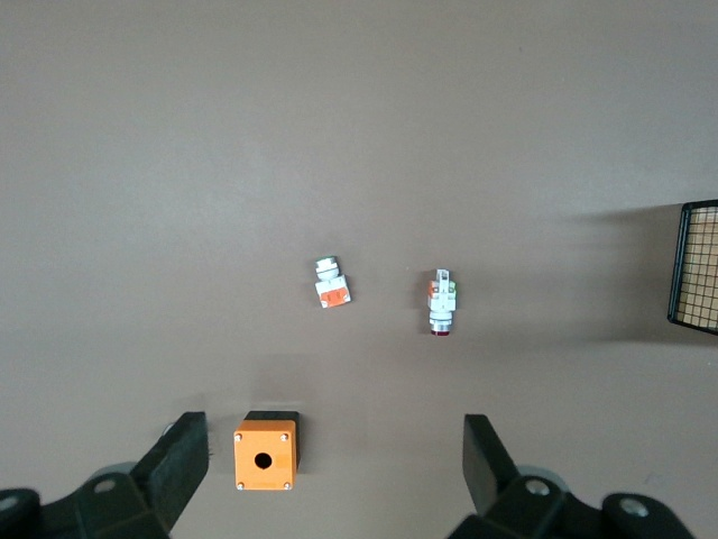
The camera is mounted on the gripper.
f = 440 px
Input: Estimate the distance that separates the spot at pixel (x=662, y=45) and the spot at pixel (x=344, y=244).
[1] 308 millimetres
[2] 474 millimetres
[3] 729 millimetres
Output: 2
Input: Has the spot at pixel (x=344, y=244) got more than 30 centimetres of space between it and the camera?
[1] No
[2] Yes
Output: 2
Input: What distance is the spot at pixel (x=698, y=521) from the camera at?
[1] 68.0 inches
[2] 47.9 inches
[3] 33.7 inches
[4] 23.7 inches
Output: 4
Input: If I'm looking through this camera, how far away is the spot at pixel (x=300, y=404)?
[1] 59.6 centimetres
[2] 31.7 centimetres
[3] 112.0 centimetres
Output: 1
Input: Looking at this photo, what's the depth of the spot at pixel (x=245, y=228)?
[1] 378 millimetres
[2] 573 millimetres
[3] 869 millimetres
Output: 2
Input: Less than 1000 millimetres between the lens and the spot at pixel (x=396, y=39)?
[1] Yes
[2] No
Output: 1
